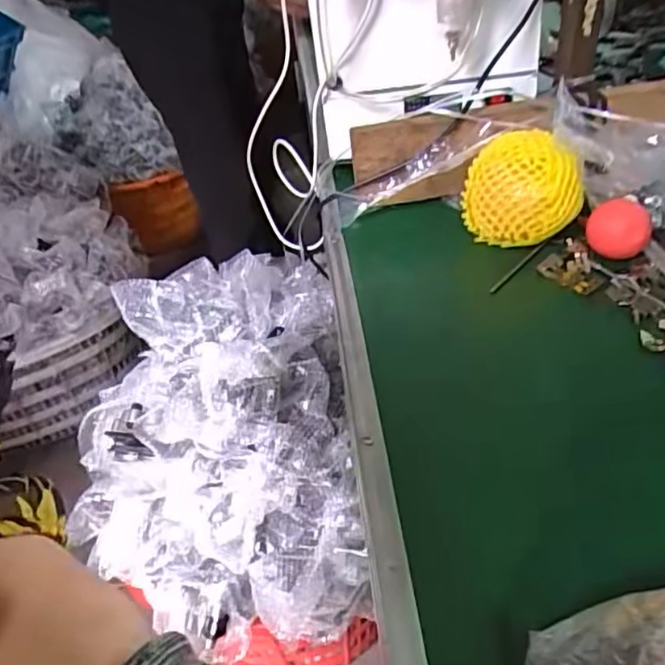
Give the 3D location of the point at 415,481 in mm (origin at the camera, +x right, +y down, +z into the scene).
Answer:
(66, 119, 495)

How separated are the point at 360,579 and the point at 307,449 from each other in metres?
0.165

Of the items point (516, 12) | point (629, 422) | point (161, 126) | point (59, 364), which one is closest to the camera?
point (629, 422)

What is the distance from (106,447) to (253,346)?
0.717ft

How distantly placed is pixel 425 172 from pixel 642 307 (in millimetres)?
234

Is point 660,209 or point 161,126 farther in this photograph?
point 161,126

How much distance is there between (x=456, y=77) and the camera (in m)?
0.637

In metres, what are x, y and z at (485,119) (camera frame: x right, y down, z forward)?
(0.150, -0.209, 0.605)

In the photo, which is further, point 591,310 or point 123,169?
point 123,169

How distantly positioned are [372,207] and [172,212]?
1.578 m

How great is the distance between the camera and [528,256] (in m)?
0.544

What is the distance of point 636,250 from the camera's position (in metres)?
0.517

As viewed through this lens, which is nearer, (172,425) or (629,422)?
(629,422)

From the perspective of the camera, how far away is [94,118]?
2.005 meters

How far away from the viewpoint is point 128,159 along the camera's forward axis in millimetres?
2024

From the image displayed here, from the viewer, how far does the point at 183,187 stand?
1957 millimetres

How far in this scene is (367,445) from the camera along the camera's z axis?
397 millimetres

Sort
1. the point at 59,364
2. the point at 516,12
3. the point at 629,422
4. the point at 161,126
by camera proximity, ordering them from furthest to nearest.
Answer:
1. the point at 161,126
2. the point at 59,364
3. the point at 516,12
4. the point at 629,422

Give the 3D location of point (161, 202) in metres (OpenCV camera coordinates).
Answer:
(-0.561, -0.426, 2.021)

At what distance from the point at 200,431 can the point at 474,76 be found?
1.574ft

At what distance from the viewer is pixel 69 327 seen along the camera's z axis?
1304 millimetres

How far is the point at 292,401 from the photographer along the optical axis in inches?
29.54

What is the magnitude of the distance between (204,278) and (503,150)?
479 millimetres
